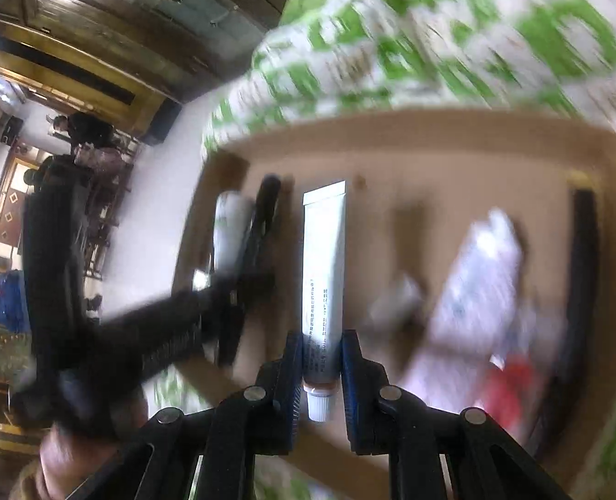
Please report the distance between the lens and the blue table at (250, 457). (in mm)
This image doesn't seem to have a blue table in it.

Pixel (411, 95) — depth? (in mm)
170 mm

